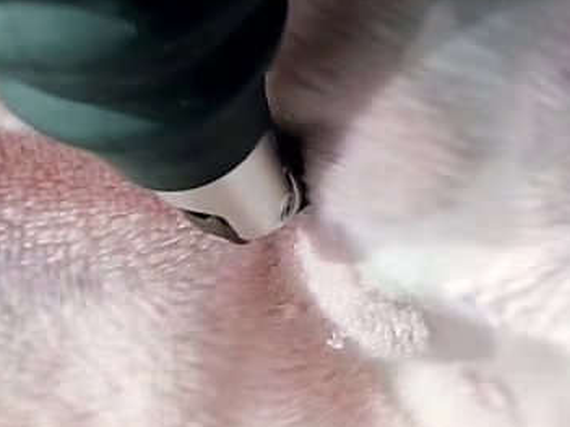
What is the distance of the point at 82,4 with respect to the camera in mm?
64

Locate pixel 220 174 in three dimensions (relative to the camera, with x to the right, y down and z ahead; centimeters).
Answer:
(-1.0, -0.6, 8.1)

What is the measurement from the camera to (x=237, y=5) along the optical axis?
7.4cm

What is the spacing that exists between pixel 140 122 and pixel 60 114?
0.012m

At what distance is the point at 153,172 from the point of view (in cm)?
8.1

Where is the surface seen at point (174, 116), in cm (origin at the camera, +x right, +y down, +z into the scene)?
(-1.7, -1.5, 8.0)

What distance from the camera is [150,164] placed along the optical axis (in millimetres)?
81

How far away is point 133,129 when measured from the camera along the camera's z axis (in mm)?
81

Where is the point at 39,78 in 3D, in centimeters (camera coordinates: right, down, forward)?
(-3.4, -1.9, 7.4)

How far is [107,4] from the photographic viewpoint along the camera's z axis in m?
0.065

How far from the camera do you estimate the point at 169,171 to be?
8.0 centimetres

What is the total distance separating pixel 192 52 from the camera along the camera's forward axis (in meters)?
0.073

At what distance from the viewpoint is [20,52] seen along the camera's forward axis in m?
0.069
